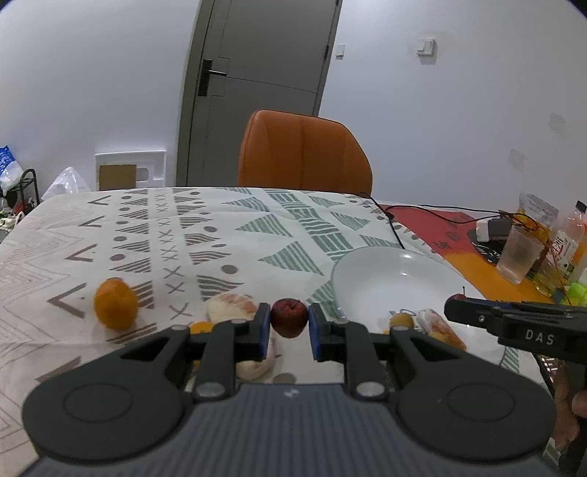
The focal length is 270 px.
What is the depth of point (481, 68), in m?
0.646
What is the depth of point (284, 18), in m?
1.261
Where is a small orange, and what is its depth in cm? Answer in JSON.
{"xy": [115, 300], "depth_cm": 17.9}
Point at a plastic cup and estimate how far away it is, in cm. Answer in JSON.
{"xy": [522, 249], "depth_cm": 38.9}
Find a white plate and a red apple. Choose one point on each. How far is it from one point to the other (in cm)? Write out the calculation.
White plate: at (376, 282), depth ≈ 30.6 cm
Red apple: at (288, 312), depth ≈ 13.0 cm
Difference in the image plane ≈ 10.1 cm
Depth difference = 30.6 − 13.0 = 17.6 cm
Distance = √(difference in the image plane² + depth difference²) = √(10.1² + 17.6²) = 20.3 cm
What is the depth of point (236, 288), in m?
0.270
